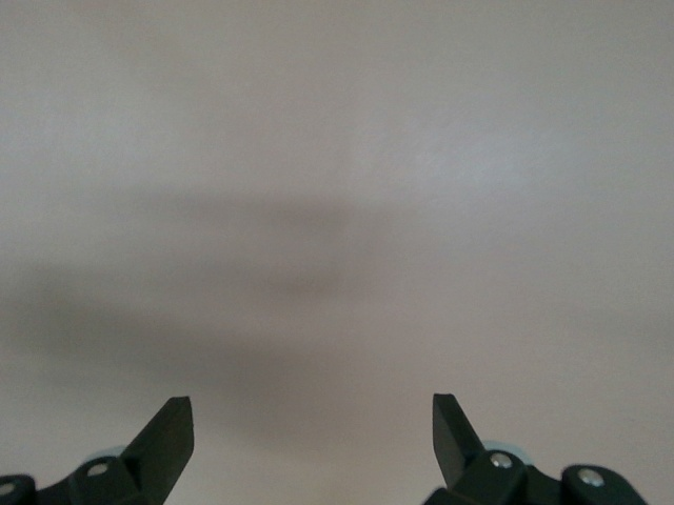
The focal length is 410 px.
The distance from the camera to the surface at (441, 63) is 45.7 centimetres.
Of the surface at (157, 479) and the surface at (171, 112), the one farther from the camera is the surface at (171, 112).
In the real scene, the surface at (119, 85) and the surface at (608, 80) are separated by 57.2 centimetres, point to point.
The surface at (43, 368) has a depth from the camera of 58.4 centimetres.
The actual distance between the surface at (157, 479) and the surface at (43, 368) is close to 60.4 centimetres.
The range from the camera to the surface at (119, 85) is 50.5 centimetres.
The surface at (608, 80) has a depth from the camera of 43.9 centimetres.
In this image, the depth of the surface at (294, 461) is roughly 56.0 centimetres.
